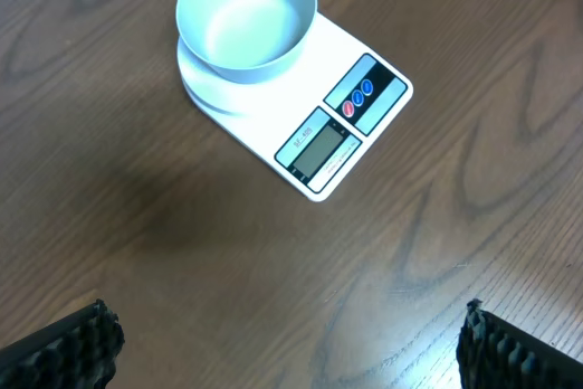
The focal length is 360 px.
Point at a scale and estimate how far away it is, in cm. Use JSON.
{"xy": [307, 117], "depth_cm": 34.4}
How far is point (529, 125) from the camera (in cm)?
35.1
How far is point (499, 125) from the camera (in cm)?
35.3
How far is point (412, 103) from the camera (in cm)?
36.3
